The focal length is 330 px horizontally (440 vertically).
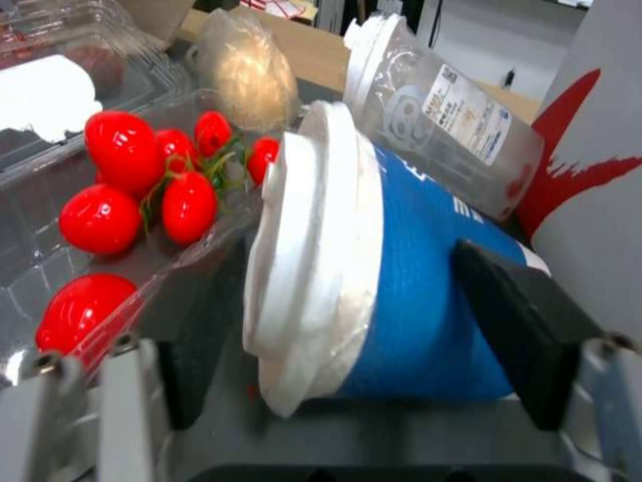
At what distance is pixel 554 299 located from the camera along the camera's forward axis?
0.092 m

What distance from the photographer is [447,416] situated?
0.149 meters

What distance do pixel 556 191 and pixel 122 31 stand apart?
33.7 centimetres

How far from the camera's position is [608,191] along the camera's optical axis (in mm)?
171

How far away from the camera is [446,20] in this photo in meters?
2.238

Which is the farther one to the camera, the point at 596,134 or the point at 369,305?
the point at 596,134

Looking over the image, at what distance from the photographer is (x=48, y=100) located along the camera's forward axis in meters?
0.203

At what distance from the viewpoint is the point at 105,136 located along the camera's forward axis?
0.151 metres

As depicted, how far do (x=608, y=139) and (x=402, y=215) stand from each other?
0.155 meters

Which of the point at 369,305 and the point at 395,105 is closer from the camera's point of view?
the point at 369,305

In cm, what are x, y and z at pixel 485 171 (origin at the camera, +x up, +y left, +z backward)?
(3.9, -12.2, -24.0)

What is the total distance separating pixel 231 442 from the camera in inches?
4.97

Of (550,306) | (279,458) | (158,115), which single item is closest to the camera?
(550,306)

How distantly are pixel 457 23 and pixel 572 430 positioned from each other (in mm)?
2595

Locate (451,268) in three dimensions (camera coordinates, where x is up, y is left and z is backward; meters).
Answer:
(-0.008, -0.048, -0.119)

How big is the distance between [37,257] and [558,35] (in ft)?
9.151

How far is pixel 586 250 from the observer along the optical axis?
0.596 ft

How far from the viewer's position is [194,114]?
0.843 feet

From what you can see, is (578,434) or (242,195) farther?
(242,195)

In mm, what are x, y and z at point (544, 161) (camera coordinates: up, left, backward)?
(44, -163, -235)

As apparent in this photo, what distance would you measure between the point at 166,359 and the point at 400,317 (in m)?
0.066

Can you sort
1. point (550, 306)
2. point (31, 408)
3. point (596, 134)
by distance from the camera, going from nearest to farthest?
point (31, 408) < point (550, 306) < point (596, 134)

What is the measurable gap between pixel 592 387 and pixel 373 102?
20.1 cm
